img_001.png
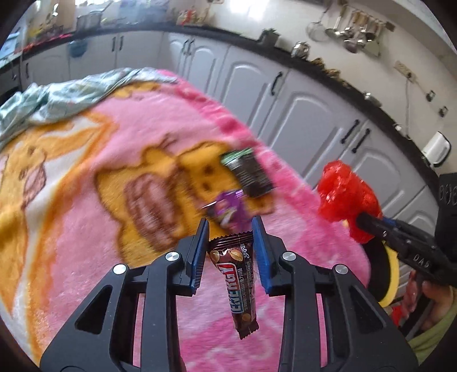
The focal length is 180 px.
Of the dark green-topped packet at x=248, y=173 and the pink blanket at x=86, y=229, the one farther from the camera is the dark green-topped packet.
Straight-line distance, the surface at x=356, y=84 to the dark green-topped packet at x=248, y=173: 119.2 cm.
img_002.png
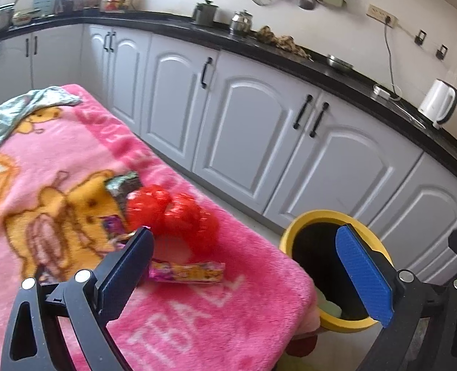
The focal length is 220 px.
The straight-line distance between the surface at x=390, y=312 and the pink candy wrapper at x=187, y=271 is 21.0 cm.
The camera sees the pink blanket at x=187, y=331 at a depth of 19.2 cm.
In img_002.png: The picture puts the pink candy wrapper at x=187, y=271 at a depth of 23.2 cm.
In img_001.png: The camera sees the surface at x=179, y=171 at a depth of 21.8 cm.
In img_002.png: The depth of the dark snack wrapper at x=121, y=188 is 28.2 cm.
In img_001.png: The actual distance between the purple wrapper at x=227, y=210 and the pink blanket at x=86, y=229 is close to 15.7 cm.
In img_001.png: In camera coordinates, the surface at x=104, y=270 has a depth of 11.7 cm.
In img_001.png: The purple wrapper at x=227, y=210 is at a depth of 19.0 cm.
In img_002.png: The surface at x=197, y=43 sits 73.8 cm from the camera.
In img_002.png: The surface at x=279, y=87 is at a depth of 67.6 cm.
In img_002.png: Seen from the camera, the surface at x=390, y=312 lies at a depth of 5.4 cm.
